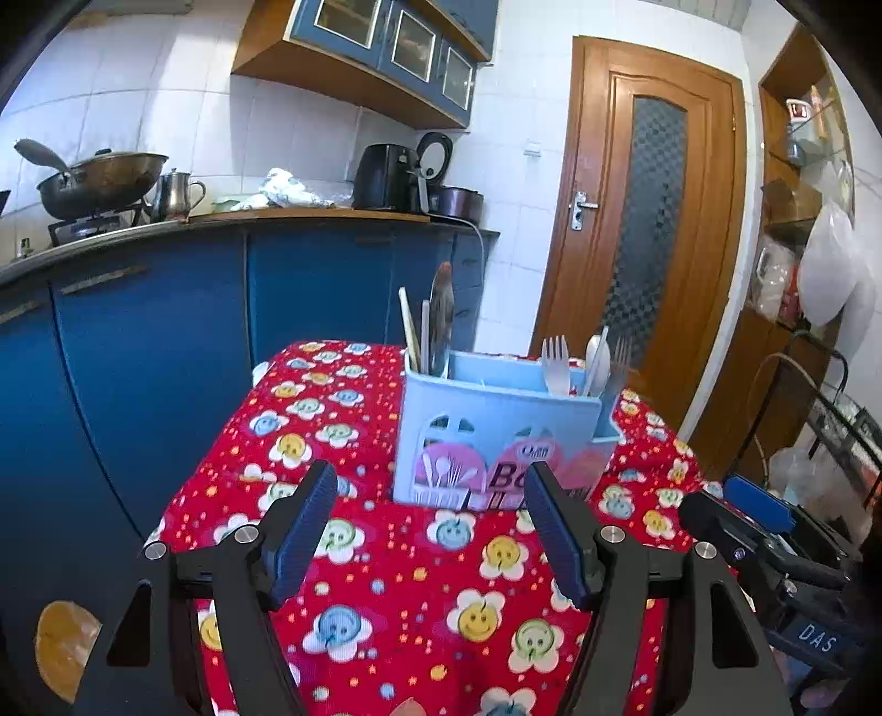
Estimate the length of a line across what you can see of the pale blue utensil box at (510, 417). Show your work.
Physical size ≈ 12.6 cm
Opposite edges: (503, 509), (516, 360)
Apparent size = √((516 - 503)² + (509 - 360)²) = 150 px
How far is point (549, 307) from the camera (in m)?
1.48
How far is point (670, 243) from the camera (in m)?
1.12
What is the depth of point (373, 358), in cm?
50.2
